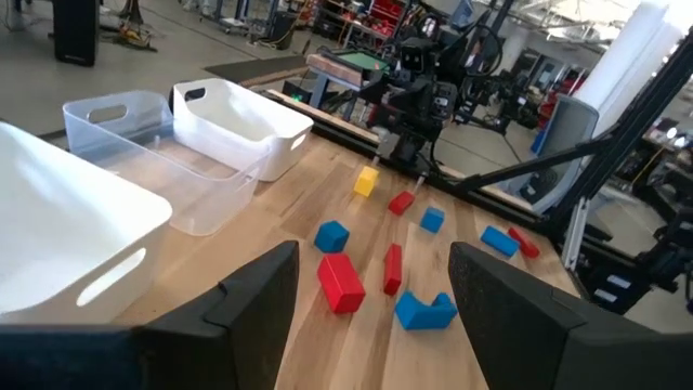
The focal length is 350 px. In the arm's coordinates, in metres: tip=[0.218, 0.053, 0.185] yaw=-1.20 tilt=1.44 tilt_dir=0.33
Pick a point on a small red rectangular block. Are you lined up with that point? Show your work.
Small red rectangular block: pixel (393, 258)
Going straight down, the gripper lands: below the picture
Gap right in the picture ~ 0.112 m
Gap up in the picture ~ 0.270 m
Picture right, in the arm's axes = (cos(yaw), sin(yaw)) = (cos(-1.20), sin(-1.20)) = (0.362, -0.932)
Picture up, in the arm's axes = (-sin(yaw), cos(yaw)) = (0.932, 0.362)
Move = gap right * picture right + gap up * picture up = 0.112 * (0.362, -0.932) + 0.270 * (0.932, 0.362) = (0.292, -0.007) m
Goal = tip + move = (0.218, 0.053) + (0.292, -0.007) = (0.510, 0.046) m
Distance to move = sqrt(0.292**2 + (-0.007)**2) = 0.292 m
Lined up (within 0.02 m)? 0.292 >= 0.02, so no
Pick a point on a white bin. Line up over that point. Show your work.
White bin: pixel (82, 225)
Going straight down, the gripper lands: below the picture
Gap right in the picture ~ -0.206 m
Gap up in the picture ~ 0.183 m
Picture right, in the arm's axes = (cos(yaw), sin(yaw)) = (cos(-1.20), sin(-1.20)) = (0.362, -0.932)
Picture up, in the arm's axes = (-sin(yaw), cos(yaw)) = (0.932, 0.362)
Move = gap right * picture right + gap up * picture up = -0.206 * (0.362, -0.932) + 0.183 * (0.932, 0.362) = (0.096, 0.258) m
Goal = tip + move = (0.218, 0.053) + (0.096, 0.258) = (0.314, 0.311) m
Distance to move = sqrt(0.096**2 + 0.258**2) = 0.275 m
Lined up to begin with (within 0.02 m)? 0.275 >= 0.02, so no
